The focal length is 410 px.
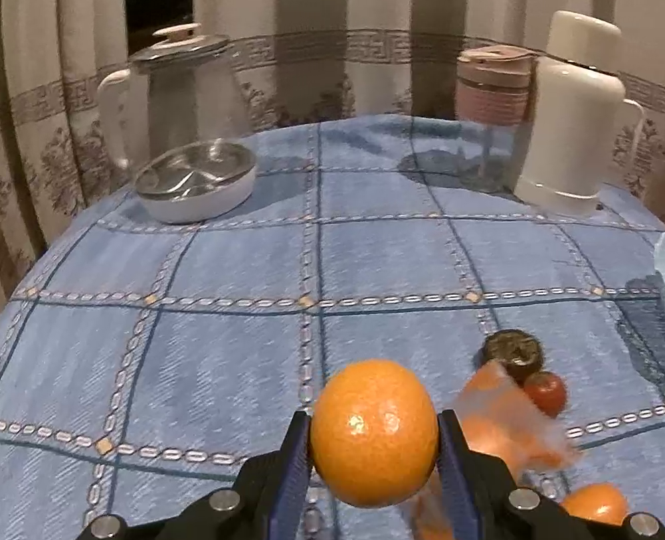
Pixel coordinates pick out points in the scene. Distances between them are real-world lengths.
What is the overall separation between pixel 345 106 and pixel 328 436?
1.859 ft

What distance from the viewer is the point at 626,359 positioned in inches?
9.57

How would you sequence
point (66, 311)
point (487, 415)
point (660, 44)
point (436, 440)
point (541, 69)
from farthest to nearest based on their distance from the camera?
point (660, 44), point (541, 69), point (66, 311), point (487, 415), point (436, 440)

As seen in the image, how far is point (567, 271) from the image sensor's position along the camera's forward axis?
0.329 m

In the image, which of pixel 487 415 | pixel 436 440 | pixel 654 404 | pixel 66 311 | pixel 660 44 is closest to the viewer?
pixel 436 440

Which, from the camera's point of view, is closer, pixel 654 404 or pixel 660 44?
pixel 654 404

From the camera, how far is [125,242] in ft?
1.255

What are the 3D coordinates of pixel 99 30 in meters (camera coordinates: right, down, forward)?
(-0.355, -0.366, 0.462)

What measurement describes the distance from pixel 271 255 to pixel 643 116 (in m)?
0.459

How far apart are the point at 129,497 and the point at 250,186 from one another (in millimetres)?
356

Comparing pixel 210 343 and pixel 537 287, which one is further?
pixel 537 287

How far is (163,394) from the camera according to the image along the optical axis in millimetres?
236

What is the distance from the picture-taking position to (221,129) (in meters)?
0.446

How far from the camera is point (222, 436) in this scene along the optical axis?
213 millimetres

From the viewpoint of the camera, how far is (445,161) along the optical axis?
0.529 meters

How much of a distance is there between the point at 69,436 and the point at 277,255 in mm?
225

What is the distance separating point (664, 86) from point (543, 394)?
65.1 cm

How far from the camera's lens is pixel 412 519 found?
170 mm

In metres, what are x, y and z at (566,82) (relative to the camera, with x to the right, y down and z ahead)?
(0.245, -0.214, 0.360)

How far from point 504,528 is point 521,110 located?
0.450 m

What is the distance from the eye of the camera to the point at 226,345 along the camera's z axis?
271mm

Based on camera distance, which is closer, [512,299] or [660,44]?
[512,299]

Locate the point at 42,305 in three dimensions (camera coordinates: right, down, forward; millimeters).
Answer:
(-252, 22, 288)
